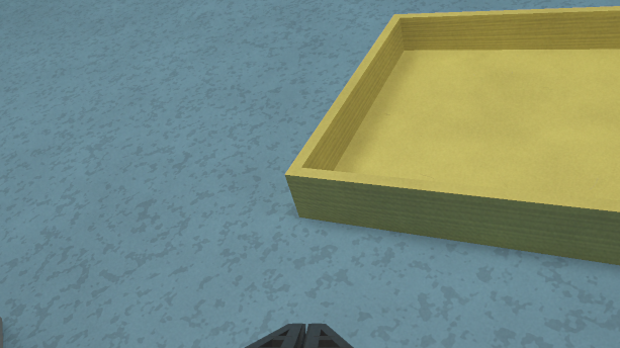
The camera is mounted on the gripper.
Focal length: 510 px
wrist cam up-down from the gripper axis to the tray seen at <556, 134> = up 2.6 inches
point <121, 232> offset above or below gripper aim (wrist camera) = up 1.0 inches
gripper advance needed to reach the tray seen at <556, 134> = 2.1 inches
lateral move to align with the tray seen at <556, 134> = right 3.9 inches
